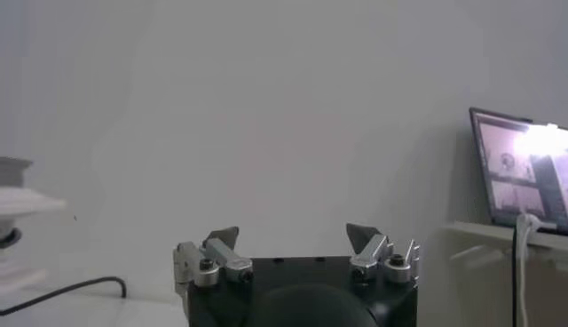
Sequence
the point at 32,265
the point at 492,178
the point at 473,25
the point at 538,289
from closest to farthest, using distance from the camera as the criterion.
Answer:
1. the point at 538,289
2. the point at 32,265
3. the point at 492,178
4. the point at 473,25

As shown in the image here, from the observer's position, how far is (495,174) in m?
0.61

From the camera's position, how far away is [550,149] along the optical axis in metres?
0.68

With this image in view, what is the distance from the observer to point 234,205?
594mm

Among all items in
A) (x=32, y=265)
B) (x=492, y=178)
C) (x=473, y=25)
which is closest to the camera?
(x=32, y=265)

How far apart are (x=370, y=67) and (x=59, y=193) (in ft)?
2.26

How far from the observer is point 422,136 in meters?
0.69

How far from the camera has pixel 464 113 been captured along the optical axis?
0.71m

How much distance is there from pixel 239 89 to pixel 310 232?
335 millimetres

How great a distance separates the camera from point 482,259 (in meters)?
0.54

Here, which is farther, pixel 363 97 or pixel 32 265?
pixel 363 97

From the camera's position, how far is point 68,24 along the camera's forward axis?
55.0 cm

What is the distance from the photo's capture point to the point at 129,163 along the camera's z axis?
561mm

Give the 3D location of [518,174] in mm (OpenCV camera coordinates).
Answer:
(499, 12, 620)

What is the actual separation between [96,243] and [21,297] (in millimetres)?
123

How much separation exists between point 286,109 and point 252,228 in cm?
26.0

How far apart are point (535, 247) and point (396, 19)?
547mm

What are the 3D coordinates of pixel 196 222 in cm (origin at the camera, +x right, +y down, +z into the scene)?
(-17.6, 10.5, 57.5)

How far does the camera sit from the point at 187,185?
0.58 metres

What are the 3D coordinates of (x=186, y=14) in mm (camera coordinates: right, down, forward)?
(-201, -312, 588)

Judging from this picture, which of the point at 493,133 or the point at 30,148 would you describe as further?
the point at 493,133

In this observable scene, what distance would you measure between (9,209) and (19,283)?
0.07 meters
